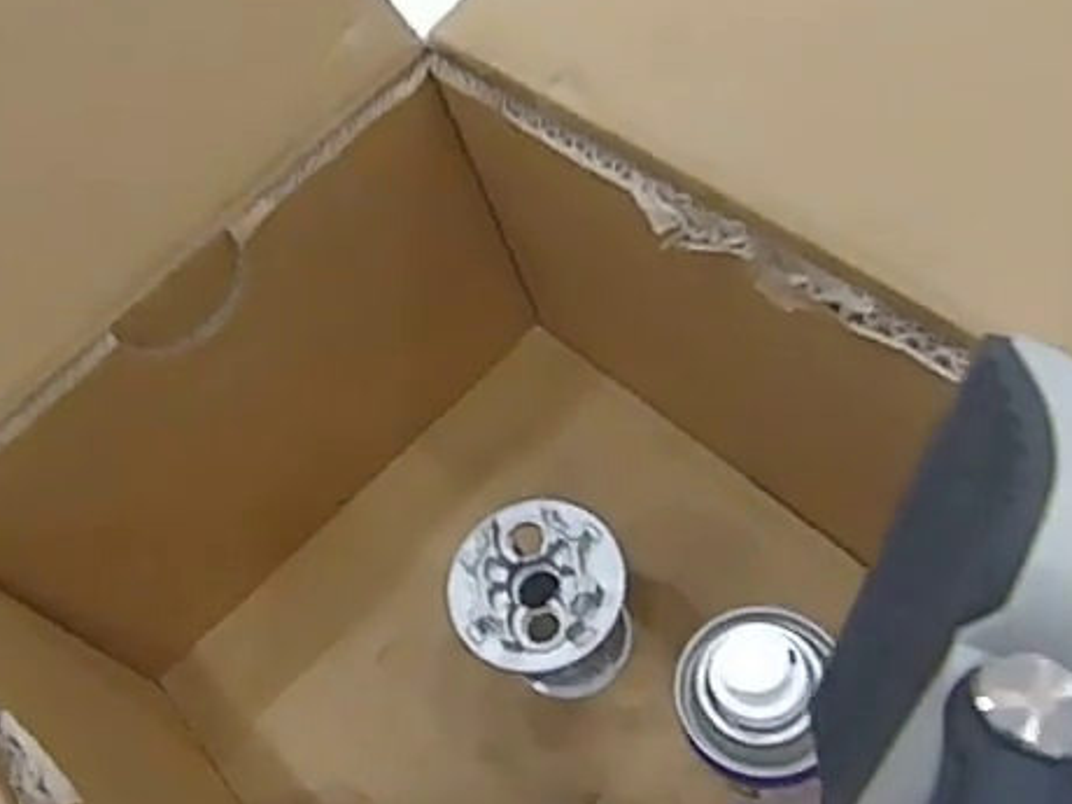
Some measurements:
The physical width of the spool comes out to 0.058 m.
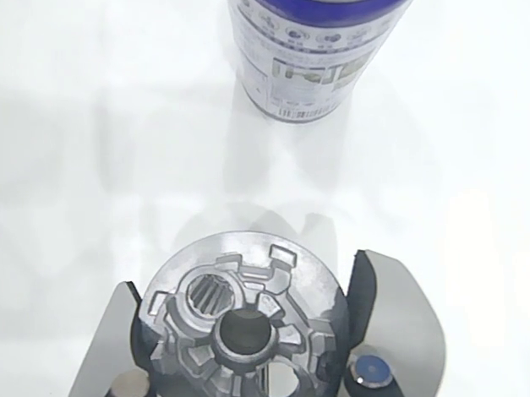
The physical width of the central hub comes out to 0.012 m.
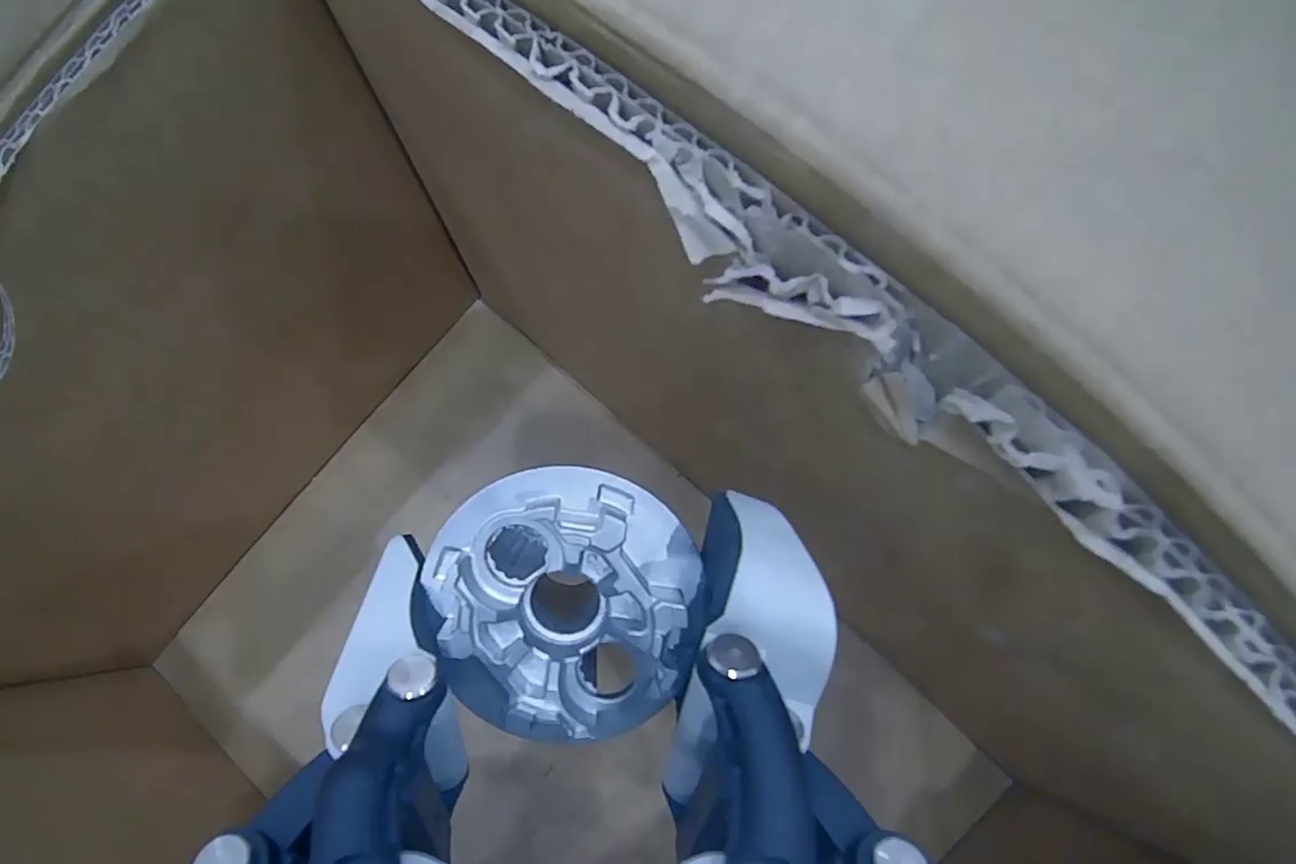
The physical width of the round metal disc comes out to 0.053 m.
